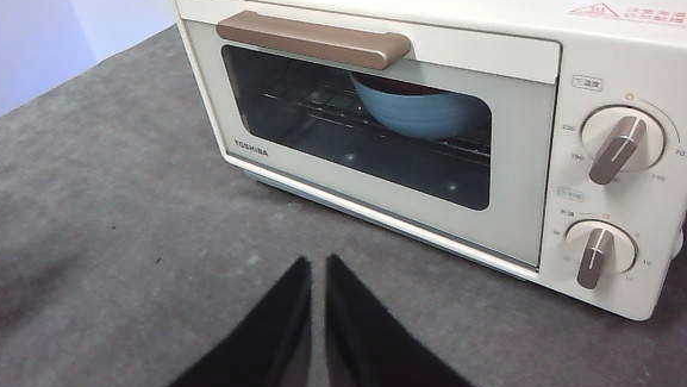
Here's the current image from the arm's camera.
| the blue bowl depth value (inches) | 13 |
